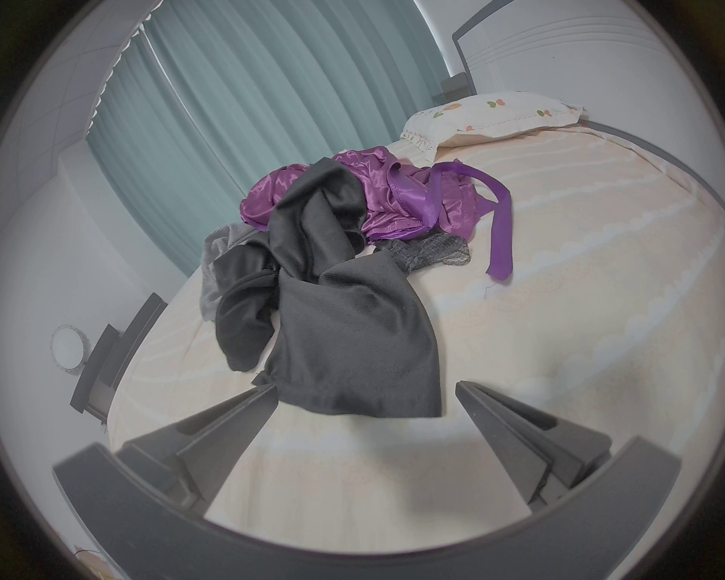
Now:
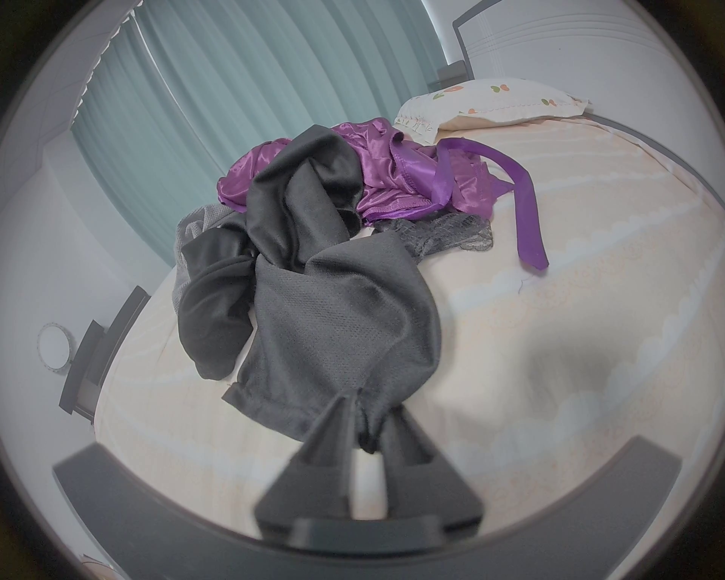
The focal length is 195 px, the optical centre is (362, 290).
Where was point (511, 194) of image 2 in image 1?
[492, 213]
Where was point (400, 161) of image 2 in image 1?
[395, 190]
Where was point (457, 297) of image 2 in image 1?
[436, 302]
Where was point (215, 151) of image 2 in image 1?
[229, 166]
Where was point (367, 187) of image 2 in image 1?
[370, 211]
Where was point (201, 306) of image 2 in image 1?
[235, 310]
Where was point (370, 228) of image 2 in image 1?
[373, 246]
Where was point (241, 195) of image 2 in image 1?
[262, 216]
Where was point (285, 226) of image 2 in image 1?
[302, 246]
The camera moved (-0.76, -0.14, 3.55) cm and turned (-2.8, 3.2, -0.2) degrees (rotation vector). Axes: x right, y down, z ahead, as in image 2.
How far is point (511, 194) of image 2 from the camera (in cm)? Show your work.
Same point in image 1: (492, 213)
Lens distortion: too large to triangulate
Depth by eye ≈ 13.1 cm
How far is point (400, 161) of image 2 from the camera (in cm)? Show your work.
Same point in image 1: (395, 190)
Lens distortion: too large to triangulate
Depth by eye ≈ 15.0 cm
